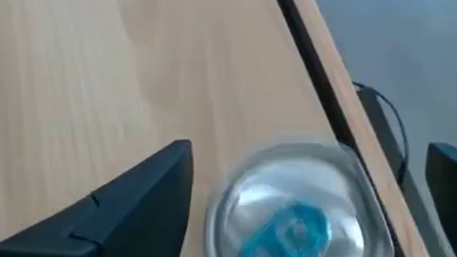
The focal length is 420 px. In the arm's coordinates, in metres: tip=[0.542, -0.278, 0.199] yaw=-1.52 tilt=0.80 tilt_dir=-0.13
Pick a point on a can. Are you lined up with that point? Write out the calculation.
Can: at (296, 243)
Going straight down, the gripper lands at: (253, 221)
Offset right in the image ≈ 0.022 m
Offset up in the image ≈ -0.011 m
Image right, in the arm's axes = (cos(yaw), sin(yaw)) = (cos(-1.52), sin(-1.52)) = (0.051, -0.999)
Image up, in the arm's axes = (-sin(yaw), cos(yaw)) = (0.999, 0.051)
Move = offset right · image right + offset up · image up = 0.022 · (0.051, -0.999) + (-0.011) · (0.999, 0.051) = (-0.010, -0.023) m
Goal = tip + move = (0.542, -0.278) + (-0.010, -0.023) = (0.532, -0.301) m
Length of the move = √((-0.010)² + (-0.023)²) = 0.025 m
Lined up (within 0.02 m)? 0.025 ≥ 0.02, so no
